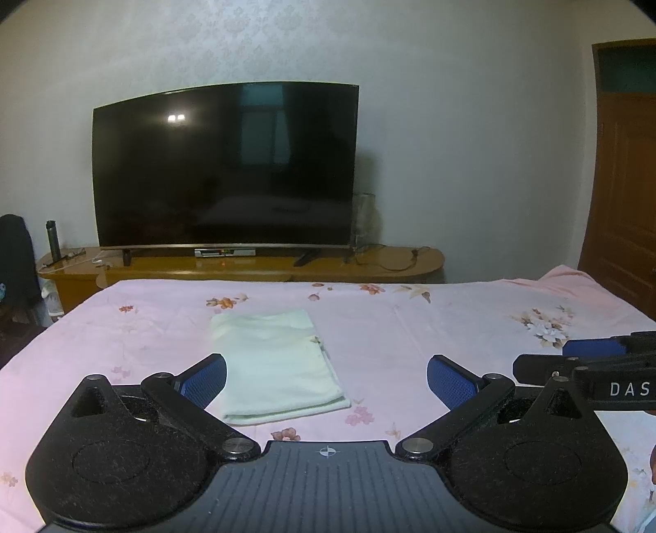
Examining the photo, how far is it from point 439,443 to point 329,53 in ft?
5.193

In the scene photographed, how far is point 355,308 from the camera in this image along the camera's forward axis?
2.360ft

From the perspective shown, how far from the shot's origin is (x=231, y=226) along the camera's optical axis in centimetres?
120.8

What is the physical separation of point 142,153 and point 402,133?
1.193 meters

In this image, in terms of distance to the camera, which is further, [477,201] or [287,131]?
[477,201]

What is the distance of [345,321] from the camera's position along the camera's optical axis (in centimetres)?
66.4

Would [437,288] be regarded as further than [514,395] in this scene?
Yes

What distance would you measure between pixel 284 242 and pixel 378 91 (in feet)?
2.829

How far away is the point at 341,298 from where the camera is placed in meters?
0.767

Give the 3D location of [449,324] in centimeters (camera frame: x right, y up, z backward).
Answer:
(28.4, -9.4, -67.4)

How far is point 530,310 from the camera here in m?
0.744

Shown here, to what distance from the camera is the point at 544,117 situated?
1301 mm

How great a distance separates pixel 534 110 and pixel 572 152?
1.409ft

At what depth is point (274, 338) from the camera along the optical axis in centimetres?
57.5

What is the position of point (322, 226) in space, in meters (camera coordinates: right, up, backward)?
(-0.022, 0.233, -1.244)

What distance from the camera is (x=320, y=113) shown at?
106.5 cm

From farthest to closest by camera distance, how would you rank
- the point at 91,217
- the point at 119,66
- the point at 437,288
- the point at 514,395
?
the point at 91,217 > the point at 119,66 > the point at 437,288 > the point at 514,395
